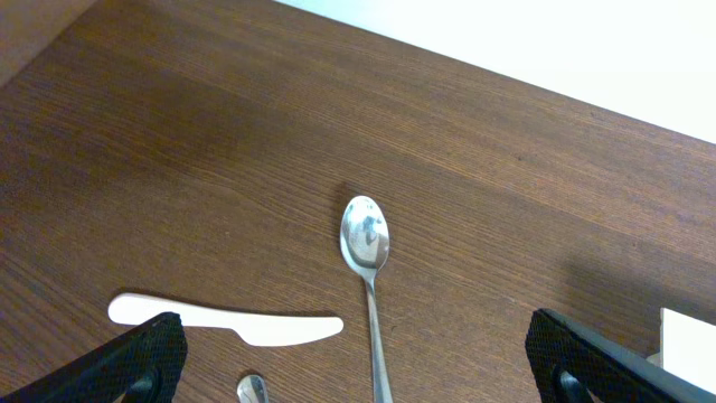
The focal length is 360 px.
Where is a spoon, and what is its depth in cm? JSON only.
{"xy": [364, 225], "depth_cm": 29.6}
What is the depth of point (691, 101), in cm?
36.1
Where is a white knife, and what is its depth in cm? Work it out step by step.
Pixel: (266, 330)
Edges: (108, 309), (333, 335)
Size in the image = √((333 − 108)² + (335 − 309)²) = 226 px
Real size ≈ 17.3 cm
Depth = focal length × real size / size in the image = 360 × 17.3 / 226 = 27.6 cm
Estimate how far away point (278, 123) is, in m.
0.363
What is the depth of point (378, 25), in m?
0.420
